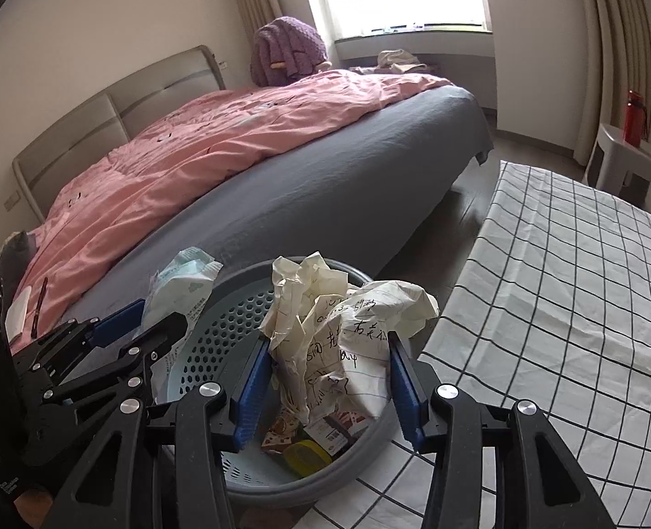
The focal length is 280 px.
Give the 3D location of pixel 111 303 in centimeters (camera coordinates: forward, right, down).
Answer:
(32.4, -32.0, 5.8)

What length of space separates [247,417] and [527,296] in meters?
0.28

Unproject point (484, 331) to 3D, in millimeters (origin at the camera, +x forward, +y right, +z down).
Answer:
(218, 143, 60)

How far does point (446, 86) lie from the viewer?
832mm

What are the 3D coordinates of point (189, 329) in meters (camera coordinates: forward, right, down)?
(0.169, -0.092, 0.044)

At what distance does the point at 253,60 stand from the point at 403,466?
2.10 meters

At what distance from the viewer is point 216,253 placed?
372 millimetres

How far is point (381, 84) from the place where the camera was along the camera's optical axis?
752 millimetres

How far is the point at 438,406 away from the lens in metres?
0.07

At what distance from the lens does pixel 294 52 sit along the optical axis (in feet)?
4.57

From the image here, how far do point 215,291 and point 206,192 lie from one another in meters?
0.24

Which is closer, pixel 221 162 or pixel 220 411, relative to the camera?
pixel 220 411

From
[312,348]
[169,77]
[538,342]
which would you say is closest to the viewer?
[312,348]

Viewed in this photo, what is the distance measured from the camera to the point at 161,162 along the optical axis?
0.56 m

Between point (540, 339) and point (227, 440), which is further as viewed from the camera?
point (540, 339)

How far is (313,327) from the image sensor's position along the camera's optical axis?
10.6 cm

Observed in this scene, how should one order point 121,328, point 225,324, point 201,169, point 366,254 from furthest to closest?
point 366,254
point 201,169
point 225,324
point 121,328

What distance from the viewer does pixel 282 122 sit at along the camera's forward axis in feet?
1.84

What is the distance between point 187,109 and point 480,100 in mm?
2207

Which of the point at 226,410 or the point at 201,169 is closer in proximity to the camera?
the point at 226,410

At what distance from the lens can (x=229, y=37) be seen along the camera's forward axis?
1834 millimetres

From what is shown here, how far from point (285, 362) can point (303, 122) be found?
581 mm

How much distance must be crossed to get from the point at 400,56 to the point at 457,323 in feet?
7.25
